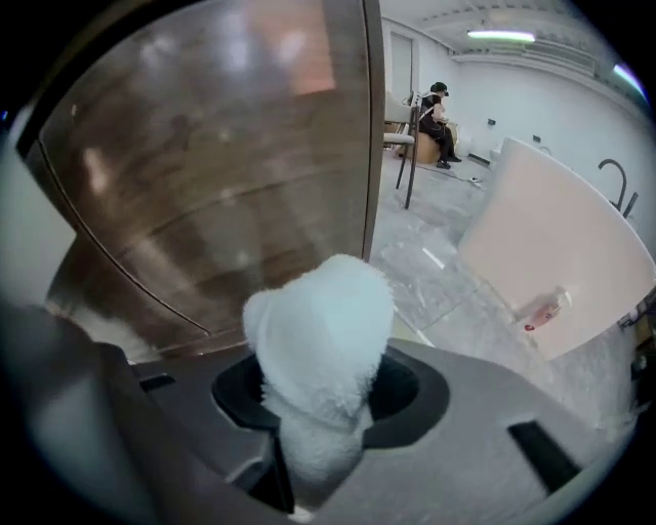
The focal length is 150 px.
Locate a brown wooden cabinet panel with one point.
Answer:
(227,165)

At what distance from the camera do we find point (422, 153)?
82.05 inches

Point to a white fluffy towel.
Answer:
(323, 350)
